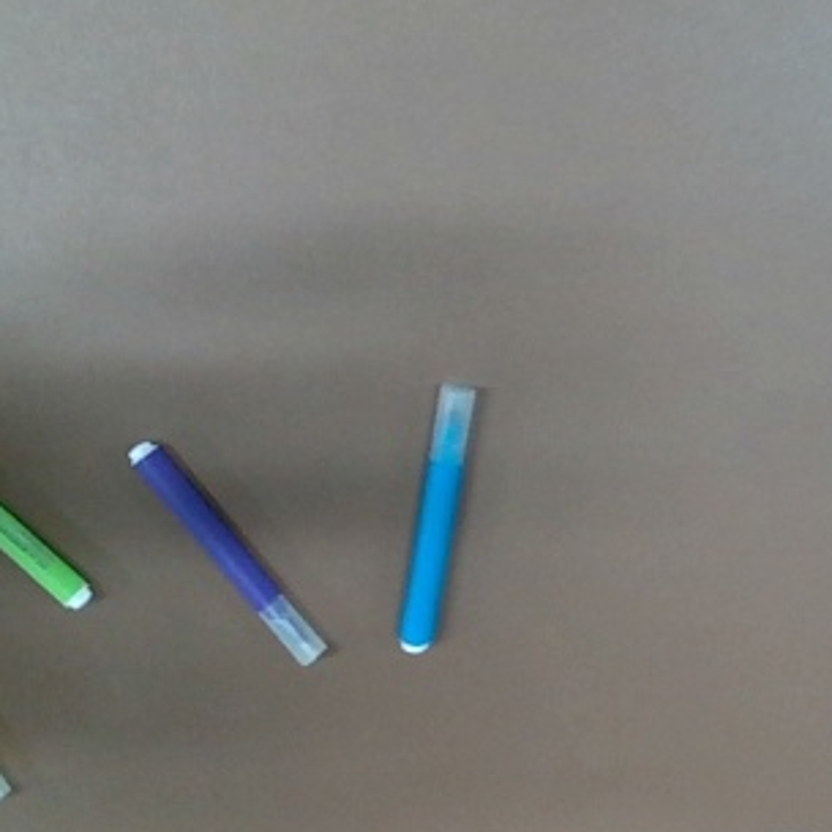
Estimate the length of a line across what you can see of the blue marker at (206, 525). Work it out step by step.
True size ≈ 13.1 cm
Edges: (140, 445), (316, 657)
Apparent size = √((316 - 140)² + (657 - 445)²) = 276 px
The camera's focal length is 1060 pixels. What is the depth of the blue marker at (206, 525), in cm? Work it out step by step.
Distance from the camera = focal length × true size / apparent size = 1060 × 13.1 / 276 = 50.3 cm
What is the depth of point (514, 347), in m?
0.47
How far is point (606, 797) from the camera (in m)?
0.53
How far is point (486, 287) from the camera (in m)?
0.46
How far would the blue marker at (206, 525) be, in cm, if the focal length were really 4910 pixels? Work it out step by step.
Distance from the camera = focal length × true size / apparent size = 4910 × 13.1 / 276 = 233.0 cm
